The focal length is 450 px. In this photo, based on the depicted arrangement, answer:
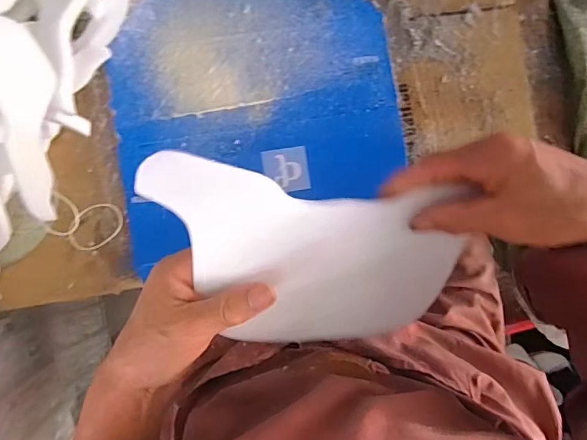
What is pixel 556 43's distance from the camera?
1.649ft

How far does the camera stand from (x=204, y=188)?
0.891 feet

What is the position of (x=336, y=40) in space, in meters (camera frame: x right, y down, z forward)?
(0.047, -0.191, 0.488)

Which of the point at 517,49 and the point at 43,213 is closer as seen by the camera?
the point at 43,213

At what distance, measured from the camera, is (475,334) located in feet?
1.702

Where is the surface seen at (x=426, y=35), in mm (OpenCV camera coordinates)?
(146, -200, 495)

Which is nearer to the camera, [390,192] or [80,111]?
[390,192]

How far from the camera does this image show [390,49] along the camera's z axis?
491 millimetres

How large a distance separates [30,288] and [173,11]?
0.323m

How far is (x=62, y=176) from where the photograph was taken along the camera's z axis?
488 mm

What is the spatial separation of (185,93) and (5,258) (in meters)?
0.250

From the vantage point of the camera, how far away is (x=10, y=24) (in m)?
0.385

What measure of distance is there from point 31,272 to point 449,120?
0.469 meters

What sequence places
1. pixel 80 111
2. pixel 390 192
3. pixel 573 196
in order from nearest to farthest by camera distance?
pixel 573 196 → pixel 390 192 → pixel 80 111

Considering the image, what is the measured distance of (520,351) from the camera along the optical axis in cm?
91.4

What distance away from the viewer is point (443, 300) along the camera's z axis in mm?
521

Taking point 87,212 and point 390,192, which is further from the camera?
point 87,212

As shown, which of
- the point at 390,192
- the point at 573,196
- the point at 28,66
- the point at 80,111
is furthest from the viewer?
the point at 80,111

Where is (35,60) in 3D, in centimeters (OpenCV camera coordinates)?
(-21.5, -13.3, 39.3)

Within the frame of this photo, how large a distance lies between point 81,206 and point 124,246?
2.41 inches

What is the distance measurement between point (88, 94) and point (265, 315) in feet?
1.052

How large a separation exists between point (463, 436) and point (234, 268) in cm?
17.7

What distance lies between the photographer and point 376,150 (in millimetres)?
482
